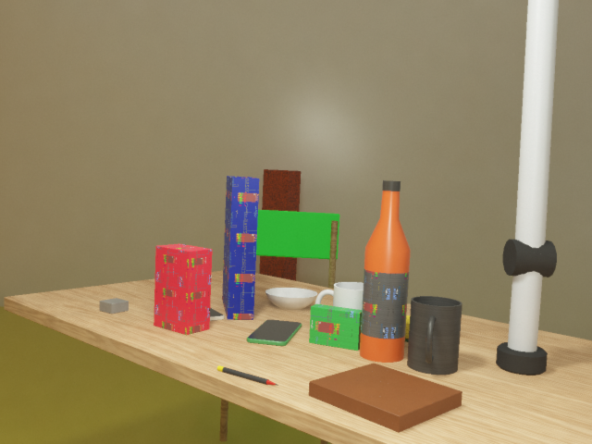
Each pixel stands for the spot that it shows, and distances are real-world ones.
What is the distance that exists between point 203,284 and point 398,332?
14.75 inches

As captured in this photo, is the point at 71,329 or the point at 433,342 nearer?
the point at 433,342

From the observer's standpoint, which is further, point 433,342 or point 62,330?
point 62,330

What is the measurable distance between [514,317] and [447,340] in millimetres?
130

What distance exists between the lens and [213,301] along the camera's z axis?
1444 millimetres

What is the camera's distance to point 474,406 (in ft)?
2.792

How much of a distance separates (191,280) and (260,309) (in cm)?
27.8

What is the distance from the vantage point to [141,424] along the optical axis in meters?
2.449

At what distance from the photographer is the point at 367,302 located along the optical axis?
3.413 feet

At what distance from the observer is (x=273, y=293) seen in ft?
4.739

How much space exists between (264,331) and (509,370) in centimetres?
43.6

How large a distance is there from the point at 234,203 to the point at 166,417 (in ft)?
5.155

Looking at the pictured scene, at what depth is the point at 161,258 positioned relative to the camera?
3.856 ft

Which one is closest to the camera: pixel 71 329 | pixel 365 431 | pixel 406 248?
pixel 365 431

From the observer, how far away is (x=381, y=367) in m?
0.935

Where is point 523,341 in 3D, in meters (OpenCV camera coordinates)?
(0.369, 0.195, 1.008)

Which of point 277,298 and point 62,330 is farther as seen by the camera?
point 277,298

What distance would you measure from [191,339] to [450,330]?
1.492 feet

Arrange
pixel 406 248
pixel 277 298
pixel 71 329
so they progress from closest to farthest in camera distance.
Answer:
pixel 406 248 → pixel 71 329 → pixel 277 298

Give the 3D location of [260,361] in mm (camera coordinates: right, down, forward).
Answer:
(-58, 226, 1008)

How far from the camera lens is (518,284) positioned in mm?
1009

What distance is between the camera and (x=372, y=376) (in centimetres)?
89.4

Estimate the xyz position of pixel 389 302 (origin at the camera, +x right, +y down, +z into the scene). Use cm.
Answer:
(15.5, 13.3, 102.3)
